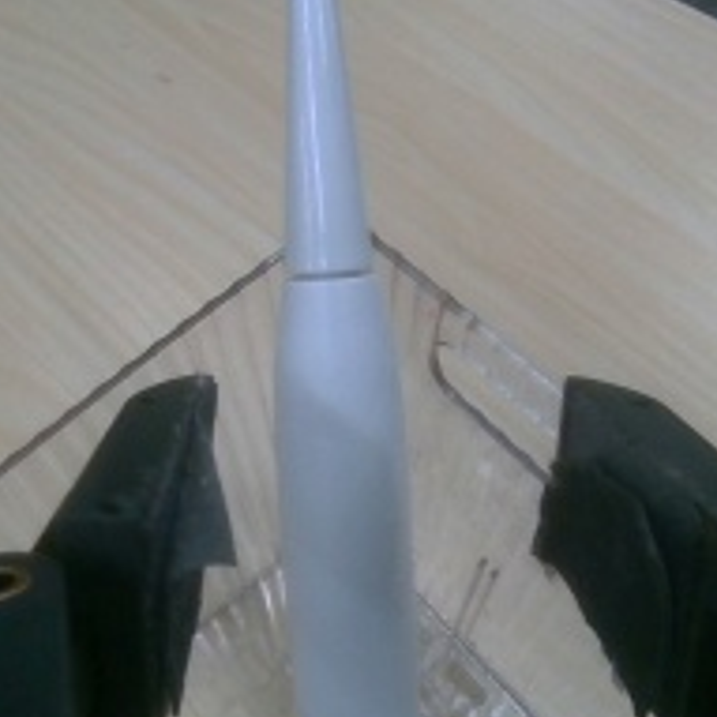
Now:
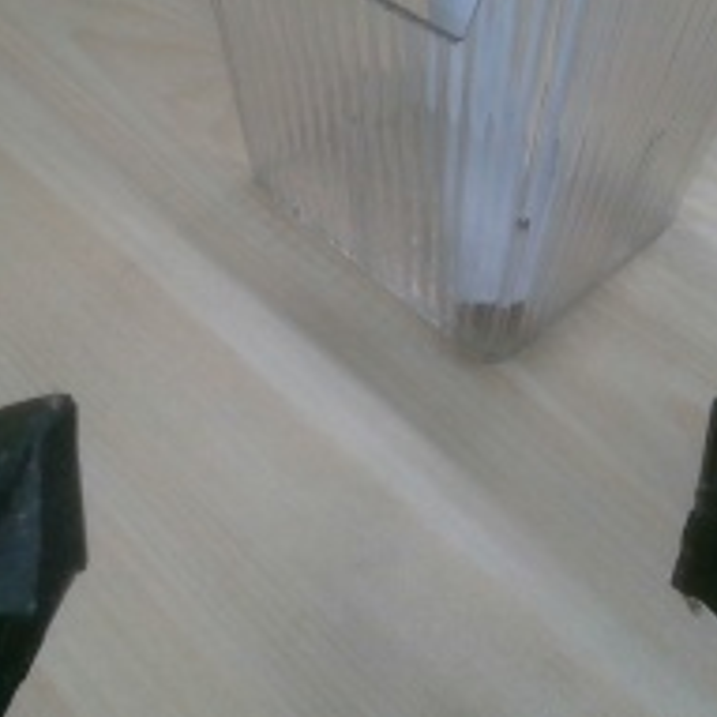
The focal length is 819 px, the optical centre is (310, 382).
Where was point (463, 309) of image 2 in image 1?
out of view
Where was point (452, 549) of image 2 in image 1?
out of view
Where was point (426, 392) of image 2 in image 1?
out of view
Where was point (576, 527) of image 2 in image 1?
out of view
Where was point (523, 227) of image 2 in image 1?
out of view
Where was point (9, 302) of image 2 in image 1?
out of view
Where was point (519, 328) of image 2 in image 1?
out of view
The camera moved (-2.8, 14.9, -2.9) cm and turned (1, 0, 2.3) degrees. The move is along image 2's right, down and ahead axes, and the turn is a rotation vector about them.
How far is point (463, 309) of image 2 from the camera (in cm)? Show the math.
Match in image 1: out of view, so can't triangulate
Depth ≈ 19.7 cm
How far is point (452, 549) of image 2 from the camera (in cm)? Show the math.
Match in image 1: out of view, so can't triangulate
Depth ≈ 18.1 cm
